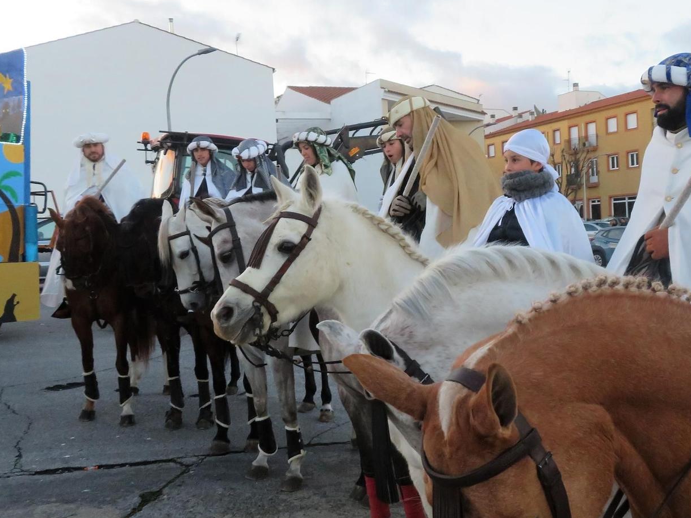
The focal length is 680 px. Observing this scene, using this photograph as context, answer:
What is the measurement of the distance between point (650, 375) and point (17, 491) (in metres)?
5.03

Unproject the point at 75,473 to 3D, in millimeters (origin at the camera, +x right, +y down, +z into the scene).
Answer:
(-2071, 1663, 5521)

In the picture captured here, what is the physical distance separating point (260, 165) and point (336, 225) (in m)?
4.99

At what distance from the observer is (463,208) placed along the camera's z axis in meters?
4.10

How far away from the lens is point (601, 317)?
152cm

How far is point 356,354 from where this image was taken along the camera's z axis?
4.97 feet

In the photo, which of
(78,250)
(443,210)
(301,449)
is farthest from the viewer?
(78,250)

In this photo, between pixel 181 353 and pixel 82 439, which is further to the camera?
pixel 181 353

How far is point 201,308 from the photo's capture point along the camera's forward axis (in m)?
5.45

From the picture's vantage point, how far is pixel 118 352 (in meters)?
6.75

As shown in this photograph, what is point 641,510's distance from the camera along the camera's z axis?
1.58m

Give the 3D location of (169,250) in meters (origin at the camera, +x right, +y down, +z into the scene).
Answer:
(-1.38, -0.07, 5.59)

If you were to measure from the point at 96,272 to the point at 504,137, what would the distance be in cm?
4627

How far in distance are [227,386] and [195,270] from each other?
3.03m

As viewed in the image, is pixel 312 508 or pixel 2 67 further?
pixel 2 67

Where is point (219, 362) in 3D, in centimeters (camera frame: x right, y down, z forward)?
(-106, 88, 594)

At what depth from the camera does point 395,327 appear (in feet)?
8.38

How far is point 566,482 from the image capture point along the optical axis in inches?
52.8

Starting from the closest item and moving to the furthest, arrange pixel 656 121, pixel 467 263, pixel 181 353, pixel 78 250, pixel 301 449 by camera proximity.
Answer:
1. pixel 467 263
2. pixel 656 121
3. pixel 301 449
4. pixel 78 250
5. pixel 181 353

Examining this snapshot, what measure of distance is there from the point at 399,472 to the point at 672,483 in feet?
6.27

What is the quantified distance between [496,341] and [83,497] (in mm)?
4364

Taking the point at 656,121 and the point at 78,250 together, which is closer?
the point at 656,121

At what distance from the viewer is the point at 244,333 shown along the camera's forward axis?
3628 mm
